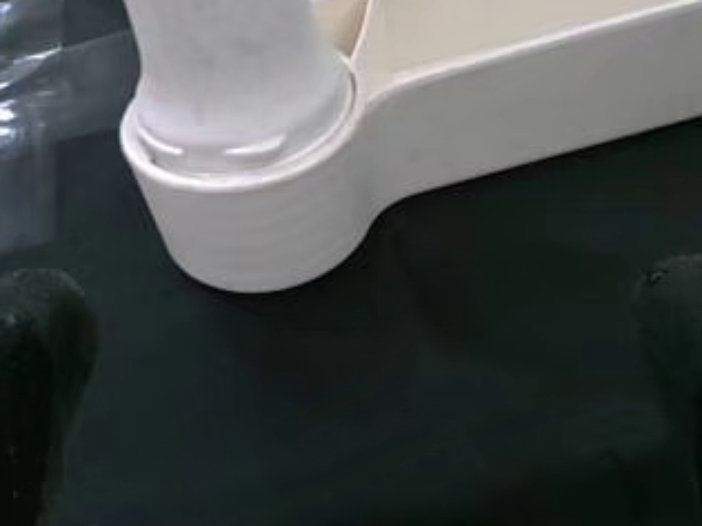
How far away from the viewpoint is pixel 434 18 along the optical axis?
26.2cm

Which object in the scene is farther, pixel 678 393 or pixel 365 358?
pixel 365 358

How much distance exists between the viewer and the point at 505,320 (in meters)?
0.217

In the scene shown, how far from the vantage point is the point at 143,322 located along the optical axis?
8.90 inches

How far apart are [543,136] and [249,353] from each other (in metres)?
0.095

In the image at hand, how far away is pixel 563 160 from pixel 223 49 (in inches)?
4.09

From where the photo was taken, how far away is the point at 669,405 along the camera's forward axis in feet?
0.301

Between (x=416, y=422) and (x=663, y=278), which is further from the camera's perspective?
(x=416, y=422)

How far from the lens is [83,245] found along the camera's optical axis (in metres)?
0.248

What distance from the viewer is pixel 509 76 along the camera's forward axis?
22.3 cm

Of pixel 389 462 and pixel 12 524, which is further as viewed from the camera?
pixel 389 462

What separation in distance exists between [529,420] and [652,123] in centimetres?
9.5

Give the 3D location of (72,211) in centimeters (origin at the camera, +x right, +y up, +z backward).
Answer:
(-8.1, 1.5, -25.8)

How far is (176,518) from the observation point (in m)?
0.192

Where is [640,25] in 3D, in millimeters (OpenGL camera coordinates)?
(72, 59, -224)

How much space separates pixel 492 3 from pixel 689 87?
0.061 m

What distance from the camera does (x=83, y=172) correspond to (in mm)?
271

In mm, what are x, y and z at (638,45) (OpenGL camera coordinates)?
(72, 55, -228)

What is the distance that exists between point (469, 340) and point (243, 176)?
6.5 centimetres

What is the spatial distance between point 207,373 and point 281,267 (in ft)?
0.103

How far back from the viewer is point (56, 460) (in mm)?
89
